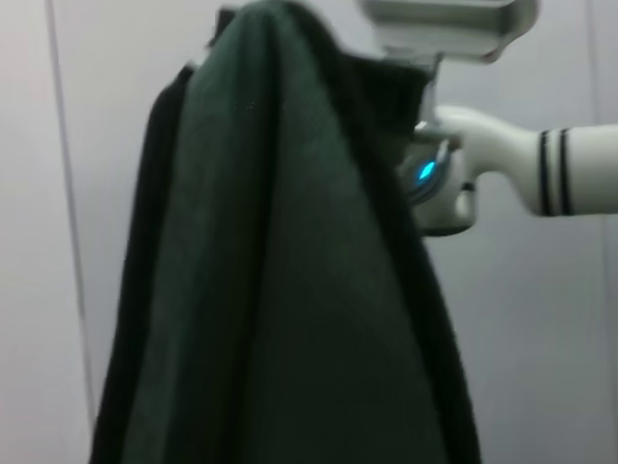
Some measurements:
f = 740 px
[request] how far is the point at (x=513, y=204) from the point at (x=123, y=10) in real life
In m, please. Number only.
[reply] 0.493
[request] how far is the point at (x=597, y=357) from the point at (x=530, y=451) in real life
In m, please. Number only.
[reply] 0.132
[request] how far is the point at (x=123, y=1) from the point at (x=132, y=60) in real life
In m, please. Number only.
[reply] 0.066
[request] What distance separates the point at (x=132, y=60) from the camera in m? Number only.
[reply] 0.848
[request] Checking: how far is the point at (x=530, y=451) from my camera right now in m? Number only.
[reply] 0.862
